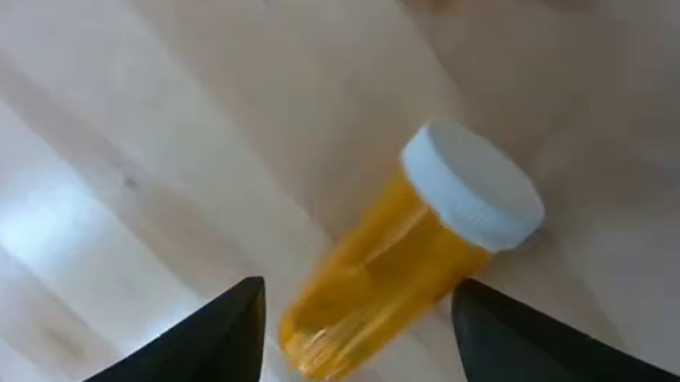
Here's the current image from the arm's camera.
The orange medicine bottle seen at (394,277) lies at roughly 4.1in from the camera.
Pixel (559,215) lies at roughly 4.4in from the camera.
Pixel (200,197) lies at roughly 5.0in from the camera.
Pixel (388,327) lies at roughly 4.4in from the camera.
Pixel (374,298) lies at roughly 4.2in from the camera.
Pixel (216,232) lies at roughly 5.2in from the camera.
